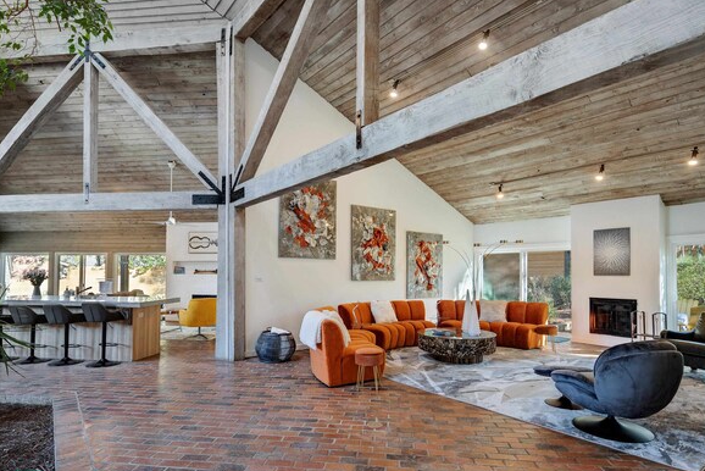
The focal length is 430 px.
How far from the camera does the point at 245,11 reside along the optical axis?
630 cm

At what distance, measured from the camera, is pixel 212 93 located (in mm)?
7375

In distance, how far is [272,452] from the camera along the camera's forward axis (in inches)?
131

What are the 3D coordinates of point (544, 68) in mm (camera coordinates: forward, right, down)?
(2383, 1063, -923)

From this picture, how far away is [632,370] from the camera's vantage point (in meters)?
3.66

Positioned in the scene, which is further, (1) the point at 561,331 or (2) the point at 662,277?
(1) the point at 561,331

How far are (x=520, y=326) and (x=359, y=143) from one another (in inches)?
224

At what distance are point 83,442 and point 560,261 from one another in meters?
9.05

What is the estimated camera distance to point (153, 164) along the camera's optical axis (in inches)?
340

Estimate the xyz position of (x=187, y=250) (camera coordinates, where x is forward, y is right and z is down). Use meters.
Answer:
(11.15, -4.30, 0.39)

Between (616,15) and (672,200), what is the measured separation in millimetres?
7164

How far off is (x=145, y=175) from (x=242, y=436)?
22.9ft

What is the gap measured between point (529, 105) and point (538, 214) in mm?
7589

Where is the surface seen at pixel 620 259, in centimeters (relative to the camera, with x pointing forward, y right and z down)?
(799, 492, 43)

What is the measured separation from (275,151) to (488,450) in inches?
217

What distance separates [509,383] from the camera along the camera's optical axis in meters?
5.44

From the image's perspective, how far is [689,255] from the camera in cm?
767

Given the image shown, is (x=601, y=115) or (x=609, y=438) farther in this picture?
(x=601, y=115)

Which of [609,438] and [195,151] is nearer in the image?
[609,438]

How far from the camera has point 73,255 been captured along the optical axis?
11.4 m

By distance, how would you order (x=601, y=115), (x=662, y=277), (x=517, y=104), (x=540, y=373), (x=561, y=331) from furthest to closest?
(x=561, y=331) > (x=662, y=277) > (x=601, y=115) > (x=540, y=373) > (x=517, y=104)

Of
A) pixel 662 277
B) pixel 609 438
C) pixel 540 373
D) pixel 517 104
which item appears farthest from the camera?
pixel 662 277

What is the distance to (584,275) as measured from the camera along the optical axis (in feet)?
28.0
